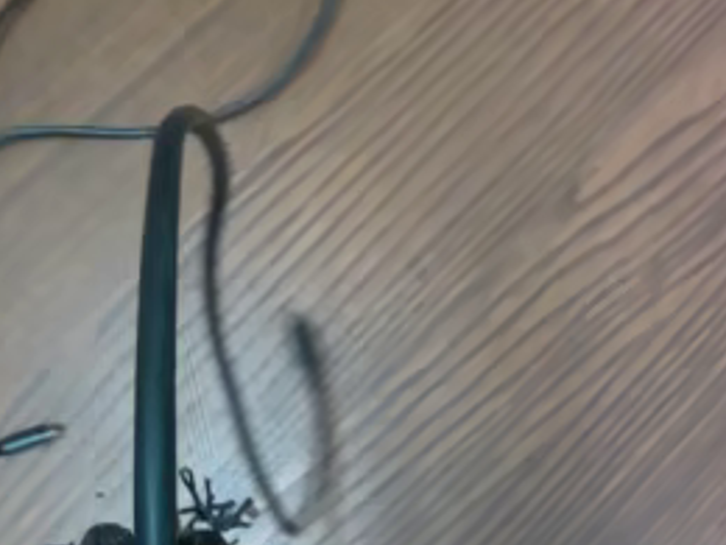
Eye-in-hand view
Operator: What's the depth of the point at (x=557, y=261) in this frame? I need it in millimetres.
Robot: 458
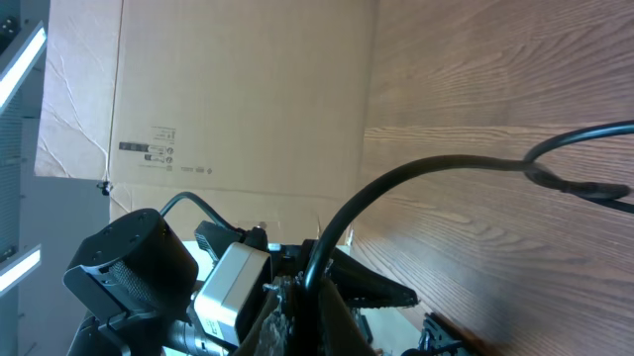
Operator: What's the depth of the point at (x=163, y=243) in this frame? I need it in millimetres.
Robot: 230
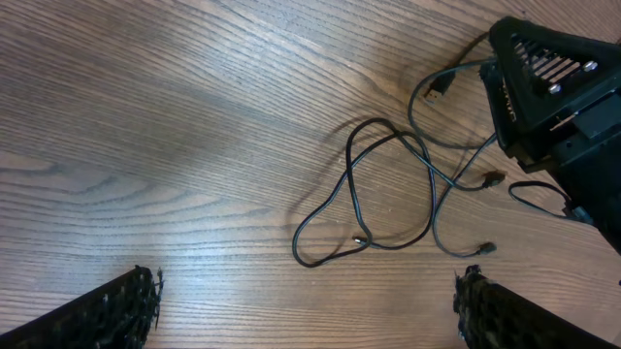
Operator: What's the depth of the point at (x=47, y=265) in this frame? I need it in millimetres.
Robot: 268
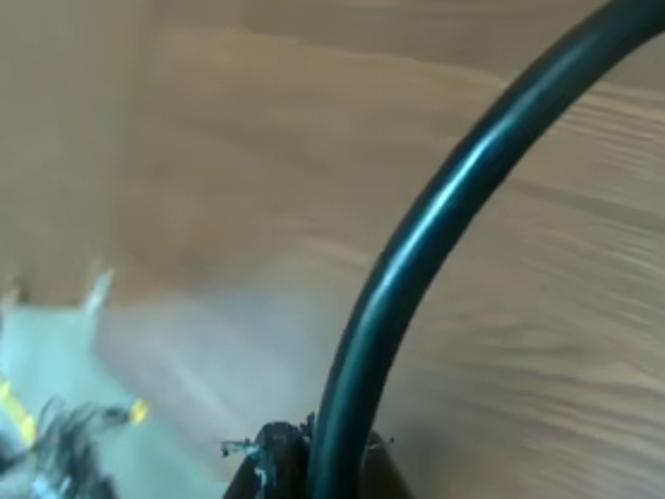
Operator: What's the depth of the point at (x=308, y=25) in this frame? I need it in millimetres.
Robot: 724
